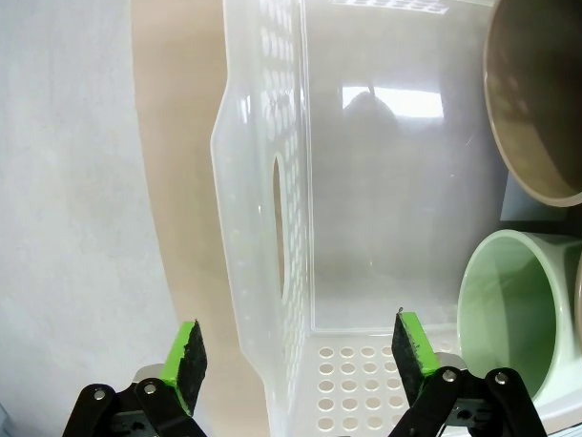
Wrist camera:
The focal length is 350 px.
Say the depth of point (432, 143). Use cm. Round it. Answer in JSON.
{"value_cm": 15}
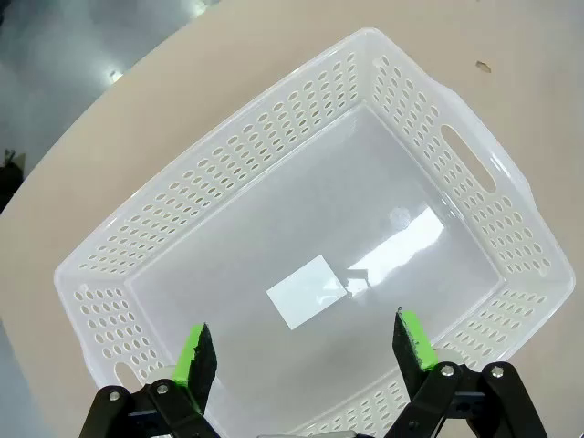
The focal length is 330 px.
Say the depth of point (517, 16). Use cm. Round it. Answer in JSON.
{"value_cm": 24}
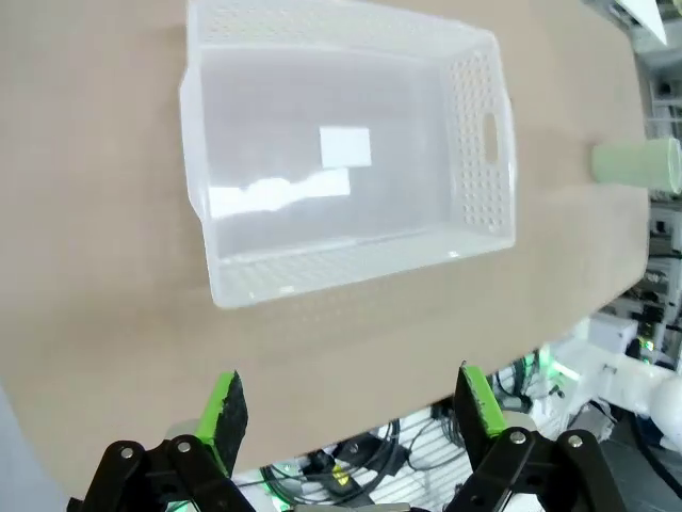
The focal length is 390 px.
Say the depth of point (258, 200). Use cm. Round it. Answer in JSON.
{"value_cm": 31}
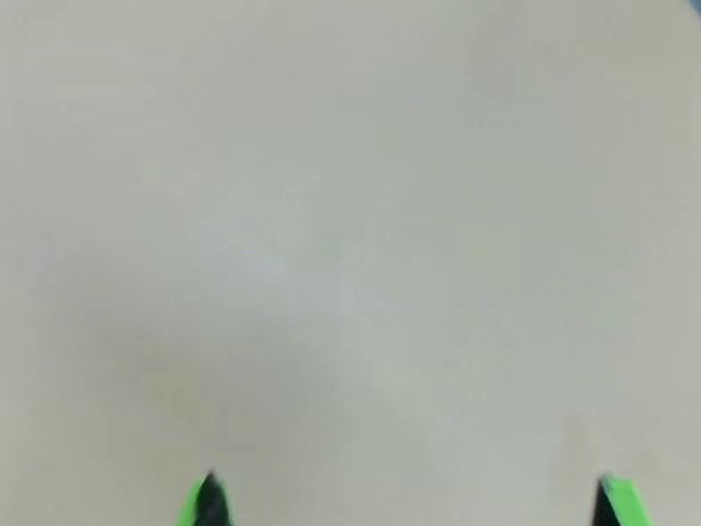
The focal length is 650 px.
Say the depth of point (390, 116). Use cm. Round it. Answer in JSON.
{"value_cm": 37}
